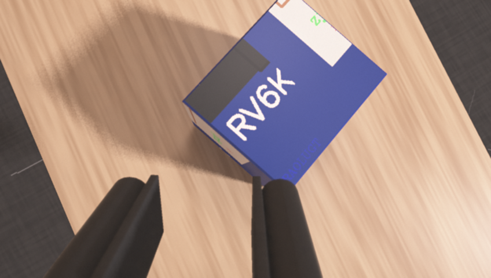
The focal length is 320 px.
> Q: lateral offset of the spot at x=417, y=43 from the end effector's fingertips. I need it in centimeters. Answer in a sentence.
To be in line with the spot at x=417, y=43, the fingertips should slide 11.6 cm to the right.
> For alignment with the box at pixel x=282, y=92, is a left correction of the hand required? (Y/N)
N
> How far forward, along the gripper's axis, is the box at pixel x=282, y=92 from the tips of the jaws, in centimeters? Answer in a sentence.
The forward offset of the box at pixel x=282, y=92 from the gripper's fingertips along the tool axis is 4.5 cm.
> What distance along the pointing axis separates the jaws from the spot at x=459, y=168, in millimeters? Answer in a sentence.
Along the tool axis, the spot at x=459, y=168 sits beyond the tool tip by 96 mm.
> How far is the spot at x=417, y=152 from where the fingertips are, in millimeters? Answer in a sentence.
The straight-line distance between the gripper tips and the spot at x=417, y=152 is 151 mm.
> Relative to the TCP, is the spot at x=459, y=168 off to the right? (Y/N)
Y
